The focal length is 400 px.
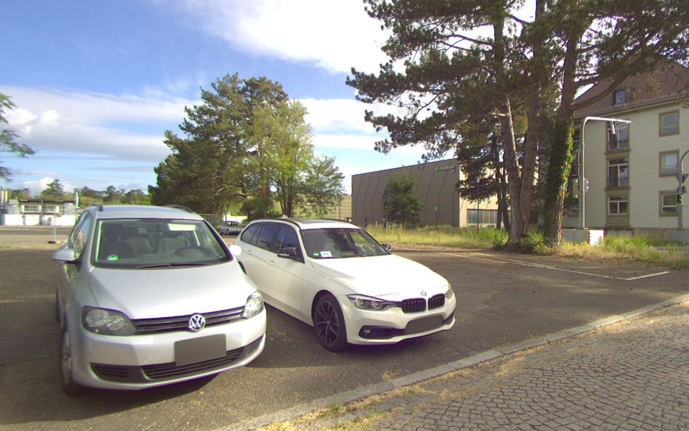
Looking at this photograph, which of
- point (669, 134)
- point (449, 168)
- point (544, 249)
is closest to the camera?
point (544, 249)

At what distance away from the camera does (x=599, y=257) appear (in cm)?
1391

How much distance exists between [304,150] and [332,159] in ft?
10.2

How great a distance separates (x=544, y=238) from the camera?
17177 millimetres

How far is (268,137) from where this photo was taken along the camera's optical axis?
4222 centimetres

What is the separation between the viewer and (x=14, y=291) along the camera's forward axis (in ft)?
23.0

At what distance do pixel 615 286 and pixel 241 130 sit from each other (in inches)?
1763

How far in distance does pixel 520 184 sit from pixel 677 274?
734cm

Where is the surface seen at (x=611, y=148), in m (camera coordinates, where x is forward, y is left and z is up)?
(39.08, -26.49, 6.39)

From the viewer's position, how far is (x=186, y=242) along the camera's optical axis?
564cm

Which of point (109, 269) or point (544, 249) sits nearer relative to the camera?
point (109, 269)

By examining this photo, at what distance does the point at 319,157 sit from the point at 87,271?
1566 inches

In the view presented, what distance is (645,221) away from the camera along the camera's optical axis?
36.7 metres

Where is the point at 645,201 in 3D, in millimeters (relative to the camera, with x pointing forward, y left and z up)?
(36704, -28121, 1276)

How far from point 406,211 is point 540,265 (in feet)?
120

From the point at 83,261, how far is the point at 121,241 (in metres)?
1.41

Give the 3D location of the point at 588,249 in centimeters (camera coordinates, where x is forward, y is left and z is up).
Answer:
(1514, -936, -125)

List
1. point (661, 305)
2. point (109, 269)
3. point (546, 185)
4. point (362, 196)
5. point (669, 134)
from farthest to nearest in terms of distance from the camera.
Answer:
point (362, 196) → point (669, 134) → point (546, 185) → point (661, 305) → point (109, 269)

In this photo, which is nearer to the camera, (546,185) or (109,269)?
(109,269)

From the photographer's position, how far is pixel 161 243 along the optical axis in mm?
5390

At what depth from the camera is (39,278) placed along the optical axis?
8123 mm

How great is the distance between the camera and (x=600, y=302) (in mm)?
7292

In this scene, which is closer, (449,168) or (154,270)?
(154,270)
